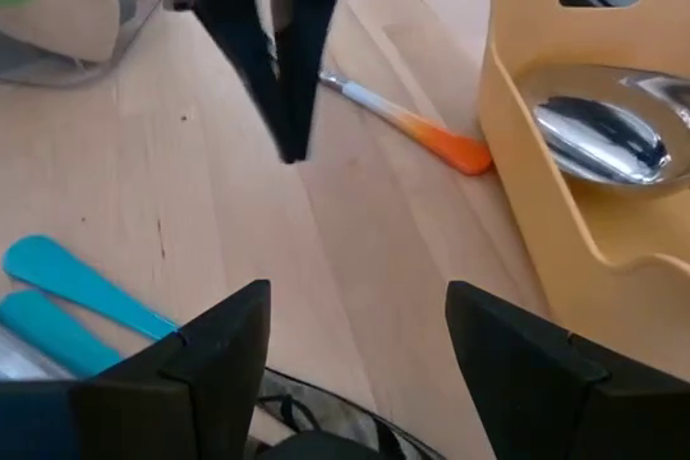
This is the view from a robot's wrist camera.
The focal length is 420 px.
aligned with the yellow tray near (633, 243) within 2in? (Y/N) N.
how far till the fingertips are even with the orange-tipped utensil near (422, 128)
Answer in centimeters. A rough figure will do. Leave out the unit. 15
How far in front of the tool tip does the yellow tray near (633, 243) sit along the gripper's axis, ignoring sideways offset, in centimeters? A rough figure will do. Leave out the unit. 9
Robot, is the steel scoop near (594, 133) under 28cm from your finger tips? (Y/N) Y.
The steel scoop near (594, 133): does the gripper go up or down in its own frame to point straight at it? up
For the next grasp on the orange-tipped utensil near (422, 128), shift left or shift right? right
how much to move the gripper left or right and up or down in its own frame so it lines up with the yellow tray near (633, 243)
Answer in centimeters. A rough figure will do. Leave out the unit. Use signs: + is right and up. (14, -2)
